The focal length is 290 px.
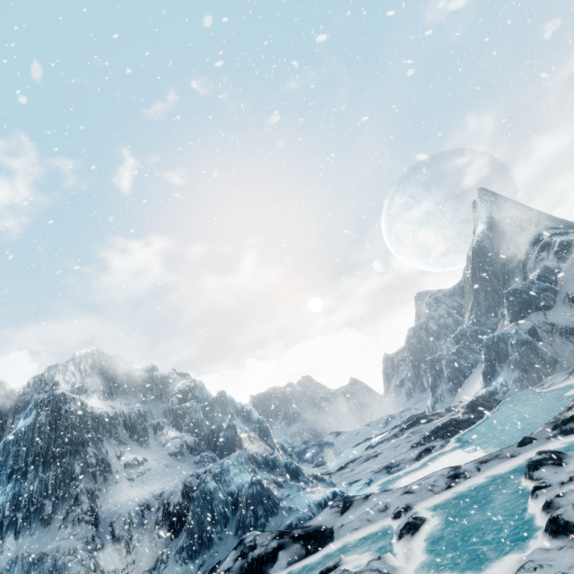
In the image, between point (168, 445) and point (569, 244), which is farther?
point (569, 244)

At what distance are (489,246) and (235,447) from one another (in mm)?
56965

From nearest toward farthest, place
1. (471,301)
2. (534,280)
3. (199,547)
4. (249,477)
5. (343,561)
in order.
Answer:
(343,561)
(199,547)
(249,477)
(534,280)
(471,301)

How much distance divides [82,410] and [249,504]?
24608mm

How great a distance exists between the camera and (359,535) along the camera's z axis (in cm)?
1142

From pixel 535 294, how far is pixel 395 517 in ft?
120

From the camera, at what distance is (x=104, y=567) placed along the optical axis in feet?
52.7

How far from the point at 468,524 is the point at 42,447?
3275cm

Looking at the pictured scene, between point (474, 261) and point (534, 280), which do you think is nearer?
point (534, 280)

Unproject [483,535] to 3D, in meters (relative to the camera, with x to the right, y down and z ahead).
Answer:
(5.47, 6.92, 7.98)

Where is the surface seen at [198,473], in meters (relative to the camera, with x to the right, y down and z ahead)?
(-6.40, 13.55, 20.80)

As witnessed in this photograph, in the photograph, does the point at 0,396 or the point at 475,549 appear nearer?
the point at 475,549

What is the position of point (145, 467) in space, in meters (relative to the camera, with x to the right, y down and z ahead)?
(-13.88, 17.76, 28.20)

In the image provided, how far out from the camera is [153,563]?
1673 centimetres

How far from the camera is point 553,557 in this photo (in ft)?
18.0

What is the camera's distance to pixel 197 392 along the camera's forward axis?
138 ft

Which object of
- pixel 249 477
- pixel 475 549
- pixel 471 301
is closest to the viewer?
pixel 475 549

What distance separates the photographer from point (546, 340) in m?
31.1

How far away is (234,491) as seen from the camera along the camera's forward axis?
19.5 m

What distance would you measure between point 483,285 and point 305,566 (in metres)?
56.5

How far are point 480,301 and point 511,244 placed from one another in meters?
11.3

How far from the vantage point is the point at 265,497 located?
17875mm

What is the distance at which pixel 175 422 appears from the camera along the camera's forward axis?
37875mm
